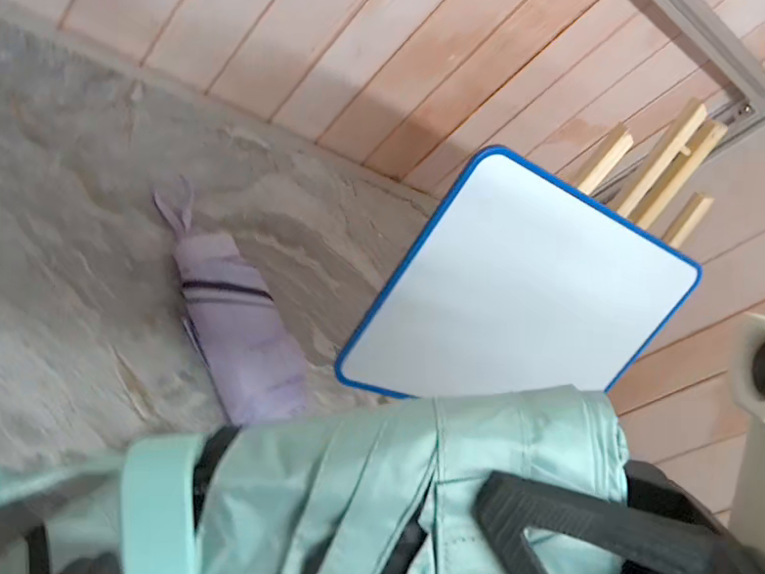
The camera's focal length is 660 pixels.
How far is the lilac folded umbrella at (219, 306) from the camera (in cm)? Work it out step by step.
Actual size: about 7.0 cm
Edge pixels: (184, 323), (267, 285)
Apparent size = sqrt((267 - 184)^2 + (323 - 285)^2) = 91 px
Depth = focal length * actual size / apparent size = 660 * 7.0 / 91 = 50.8 cm
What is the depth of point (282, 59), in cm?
68.0
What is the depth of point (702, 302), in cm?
83.4
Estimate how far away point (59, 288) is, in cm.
47.3
